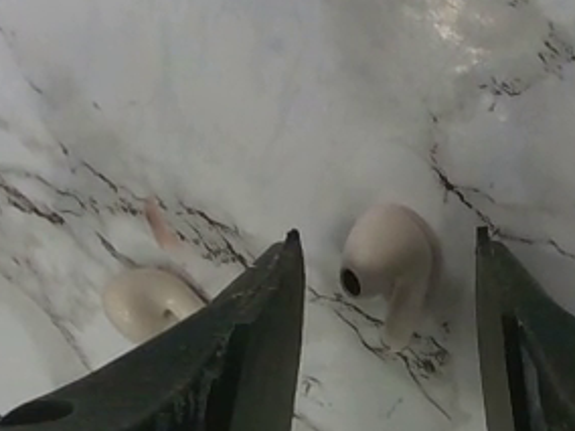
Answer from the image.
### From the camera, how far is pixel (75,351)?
0.215 m

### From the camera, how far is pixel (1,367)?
0.232 m

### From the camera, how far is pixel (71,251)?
0.202 m

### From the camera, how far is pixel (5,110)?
0.195 m

